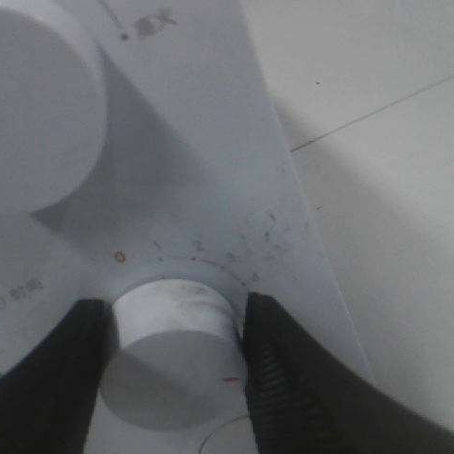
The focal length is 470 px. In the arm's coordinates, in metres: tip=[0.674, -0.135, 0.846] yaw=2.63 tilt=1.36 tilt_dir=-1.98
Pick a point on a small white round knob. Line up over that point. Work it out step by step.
Small white round knob: at (171, 355)
Spot straight below the gripper: (171, 331)
Offset right in the image ≈ 0.002 m
Offset up in the image ≈ -0.012 m
Image right, in the arm's axes = (cos(yaw), sin(yaw)) = (cos(2.63), sin(2.63)) = (-0.872, 0.490)
Image up, in the arm's axes = (-sin(yaw), cos(yaw)) = (-0.490, -0.872)
Move = offset right · image right + offset up · image up = 0.002 · (-0.872, 0.490) + (-0.012) · (-0.490, -0.872) = (0.004, 0.011) m
New position = tip + move = (0.674, -0.135) + (0.004, 0.011) = (0.678, -0.124) m
Length of the move = √(0.004² + 0.011²) = 0.012 m
Already lined up (within 0.02 m)? 0.012 < 0.02, so yes
